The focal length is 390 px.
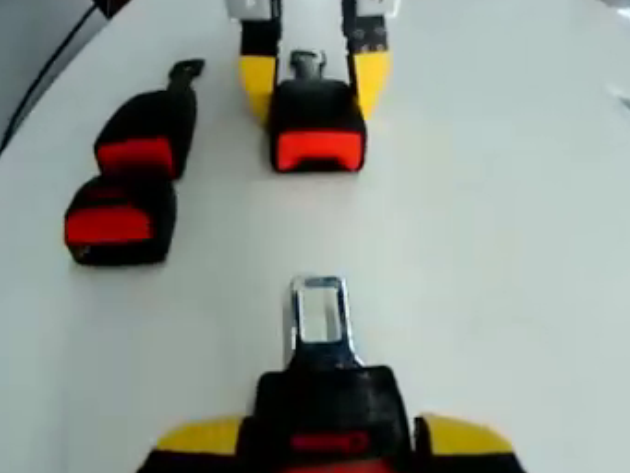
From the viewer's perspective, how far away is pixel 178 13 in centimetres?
39.0

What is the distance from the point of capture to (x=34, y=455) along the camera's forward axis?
11.1cm

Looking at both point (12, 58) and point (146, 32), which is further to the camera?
point (146, 32)

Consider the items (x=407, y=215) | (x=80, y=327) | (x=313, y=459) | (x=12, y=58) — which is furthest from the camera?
(x=12, y=58)

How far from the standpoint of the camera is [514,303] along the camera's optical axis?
0.165 meters

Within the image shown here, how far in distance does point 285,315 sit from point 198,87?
199mm

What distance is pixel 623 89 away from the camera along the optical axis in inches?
13.66

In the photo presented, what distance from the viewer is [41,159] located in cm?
22.3

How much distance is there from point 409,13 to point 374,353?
0.405 metres

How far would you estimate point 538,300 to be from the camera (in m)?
0.166

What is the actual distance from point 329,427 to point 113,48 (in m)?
0.401

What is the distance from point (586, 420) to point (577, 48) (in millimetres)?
511

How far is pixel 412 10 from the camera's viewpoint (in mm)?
410

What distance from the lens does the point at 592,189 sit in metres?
0.220

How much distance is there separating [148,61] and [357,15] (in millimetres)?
211

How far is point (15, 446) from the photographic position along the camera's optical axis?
0.112 metres

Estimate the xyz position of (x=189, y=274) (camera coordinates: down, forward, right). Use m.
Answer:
(0.017, 0.170, -0.057)

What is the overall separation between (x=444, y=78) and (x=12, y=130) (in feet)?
1.256

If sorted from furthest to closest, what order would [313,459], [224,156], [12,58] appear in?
[12,58], [224,156], [313,459]

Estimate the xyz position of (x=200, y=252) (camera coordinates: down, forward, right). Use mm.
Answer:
(7, 178, -54)

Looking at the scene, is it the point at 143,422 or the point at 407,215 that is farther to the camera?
the point at 407,215

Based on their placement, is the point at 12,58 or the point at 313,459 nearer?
the point at 313,459

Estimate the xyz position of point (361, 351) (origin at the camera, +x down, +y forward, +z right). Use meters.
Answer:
(0.046, 0.150, 0.018)
